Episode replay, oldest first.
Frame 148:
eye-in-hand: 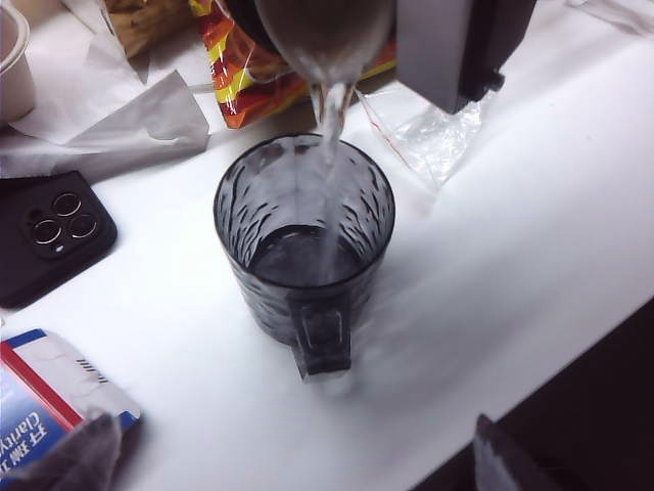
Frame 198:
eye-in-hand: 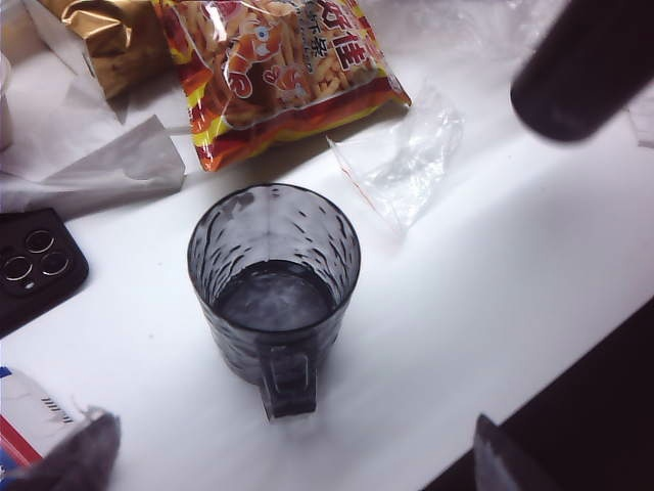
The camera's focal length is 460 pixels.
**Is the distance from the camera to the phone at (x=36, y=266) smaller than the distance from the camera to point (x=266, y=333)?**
no

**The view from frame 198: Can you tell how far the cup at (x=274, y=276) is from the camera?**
about 29.2 centimeters

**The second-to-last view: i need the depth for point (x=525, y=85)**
about 36.3 centimeters

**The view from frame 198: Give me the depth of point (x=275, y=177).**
about 34.5 centimeters

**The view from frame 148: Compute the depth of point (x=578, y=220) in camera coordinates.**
about 31.1 centimeters

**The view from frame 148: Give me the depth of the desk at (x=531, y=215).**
about 31.1 centimeters

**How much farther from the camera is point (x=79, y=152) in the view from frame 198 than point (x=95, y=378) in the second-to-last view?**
8.9 centimeters

